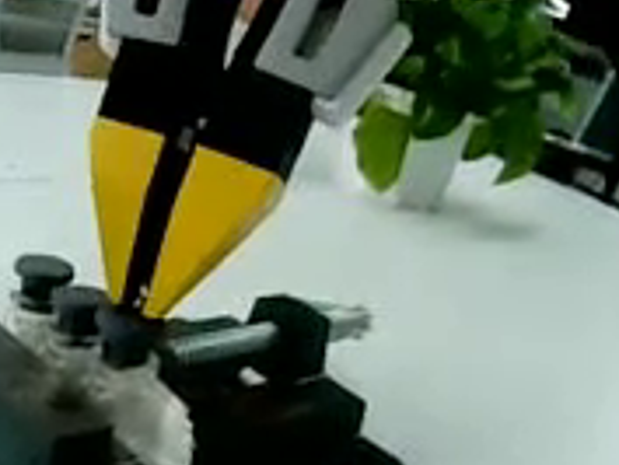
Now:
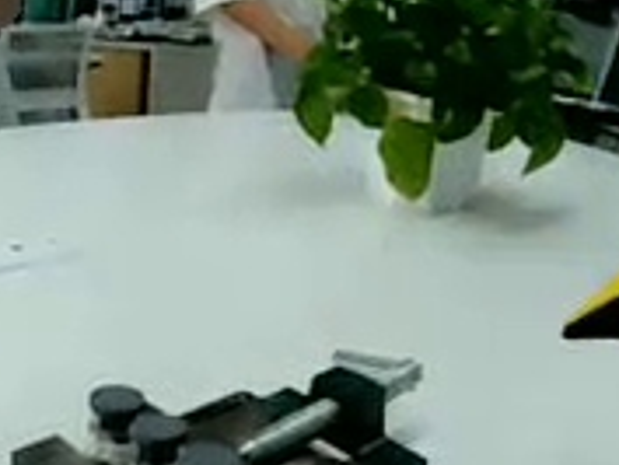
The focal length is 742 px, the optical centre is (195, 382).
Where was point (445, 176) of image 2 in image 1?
[416, 173]
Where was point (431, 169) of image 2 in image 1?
[403, 163]
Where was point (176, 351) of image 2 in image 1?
hidden
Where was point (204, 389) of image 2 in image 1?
hidden
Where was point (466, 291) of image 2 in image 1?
[424, 278]
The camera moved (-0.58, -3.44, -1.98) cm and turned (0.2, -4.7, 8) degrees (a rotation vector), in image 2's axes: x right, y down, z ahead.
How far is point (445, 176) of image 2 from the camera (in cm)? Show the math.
Match in image 1: (416, 173)
Lens distortion: too large to triangulate
Depth ≈ 75.9 cm
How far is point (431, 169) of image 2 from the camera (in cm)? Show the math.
Match in image 1: (403, 163)
Lens distortion: too large to triangulate
Depth ≈ 73.5 cm
